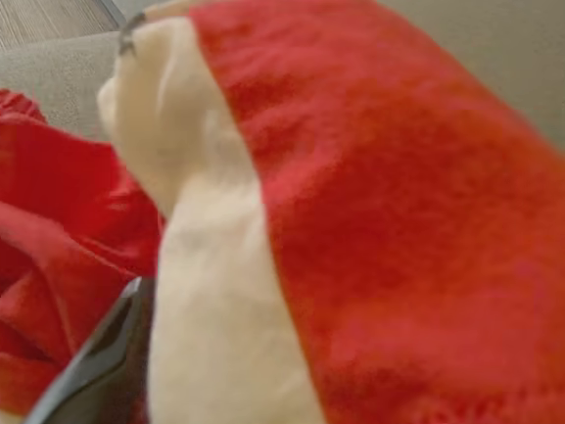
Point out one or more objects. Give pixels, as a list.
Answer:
- plain red garment (7, 251)
- white-panelled garment (408, 271)

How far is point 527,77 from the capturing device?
34.9cm

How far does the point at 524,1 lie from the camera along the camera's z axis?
0.426 metres

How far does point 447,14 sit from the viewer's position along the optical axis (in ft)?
1.301

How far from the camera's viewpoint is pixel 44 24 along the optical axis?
0.895 meters

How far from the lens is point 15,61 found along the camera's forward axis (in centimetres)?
29.0

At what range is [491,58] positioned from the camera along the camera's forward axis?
360mm

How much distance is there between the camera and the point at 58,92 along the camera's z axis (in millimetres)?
266

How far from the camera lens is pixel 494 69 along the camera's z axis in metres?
0.351
